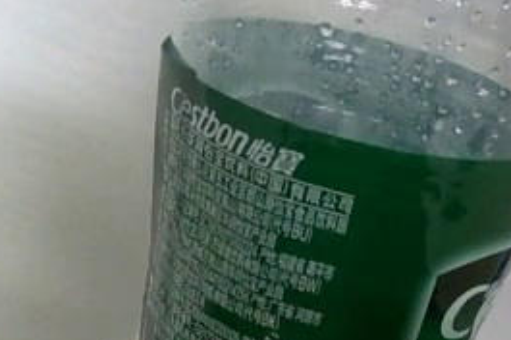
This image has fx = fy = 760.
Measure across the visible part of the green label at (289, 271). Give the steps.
Real span ≈ 5.2 cm
Edge pixels: (152, 238), (482, 318)
Apparent span = √((482 - 152)² + (318 - 238)²) = 340 px
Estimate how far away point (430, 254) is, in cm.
9.9
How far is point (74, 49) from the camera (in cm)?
20.9
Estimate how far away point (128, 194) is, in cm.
22.6
